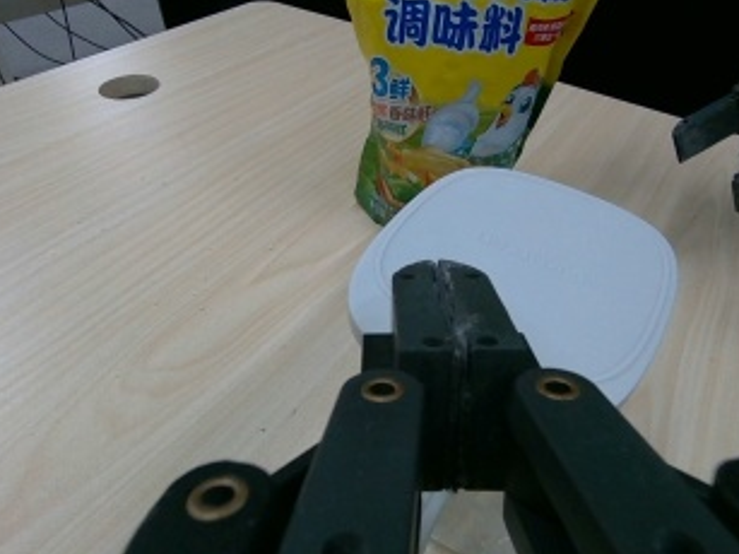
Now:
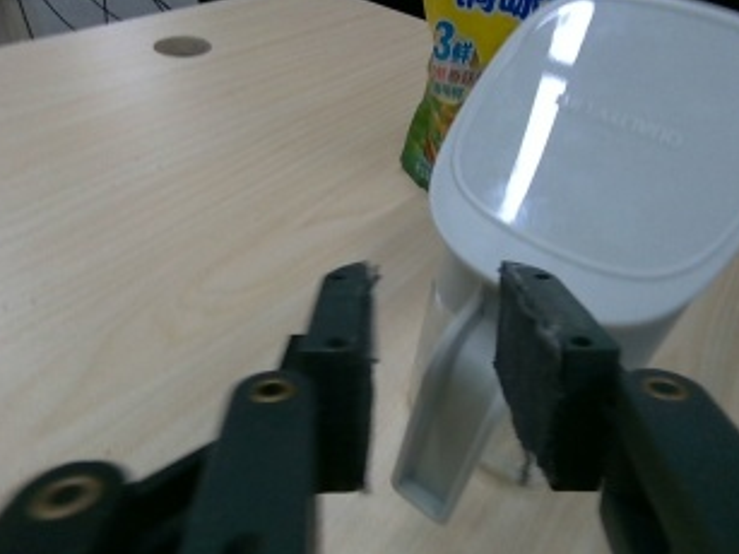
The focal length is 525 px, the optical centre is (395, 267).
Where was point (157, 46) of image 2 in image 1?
[103, 90]
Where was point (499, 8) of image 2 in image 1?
[432, 41]
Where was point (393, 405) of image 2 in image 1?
hidden
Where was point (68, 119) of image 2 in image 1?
[9, 183]
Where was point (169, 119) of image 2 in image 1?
[115, 172]
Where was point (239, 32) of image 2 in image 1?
[189, 64]
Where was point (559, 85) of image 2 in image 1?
moved
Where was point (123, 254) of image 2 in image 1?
[65, 334]
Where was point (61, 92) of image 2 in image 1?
[2, 154]
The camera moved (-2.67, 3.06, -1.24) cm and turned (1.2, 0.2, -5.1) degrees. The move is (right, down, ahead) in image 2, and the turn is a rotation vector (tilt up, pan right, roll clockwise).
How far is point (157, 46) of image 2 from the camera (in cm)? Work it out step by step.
Match in image 1: (103, 90)
Lens distortion: small
With the camera's turn undone = (103, 90) rotated by (-1.2, -0.2, 5.1) degrees = (119, 77)
Disparity in x = 119 - 157 = -38 px
Pixels from centre = 119 - 395 = -276 px
Depth = (focal length * move right - pixels from centre * move ahead) / disparity = (525 * (-2.67) - (-276) * (-1.24)) / (-38) = (-1401.75 - 342.24) / (-38) = -1743.99 / (-38) = 45.9 cm
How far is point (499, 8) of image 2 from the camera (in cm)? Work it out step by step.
Match in image 1: (432, 41)
Lens distortion: small
With the camera's turn undone = (432, 41) rotated by (-1.2, -0.2, 5.1) degrees = (449, 58)
Disparity in x = 449 - 499 = -50 px
Pixels from centre = 449 - 395 = 54 px
Depth = (focal length * move right - pixels from centre * move ahead) / disparity = (525 * (-2.67) - 54 * (-1.24)) / (-50) = (-1401.75 - (-66.96)) / (-50) = -1334.79 / (-50) = 26.7 cm
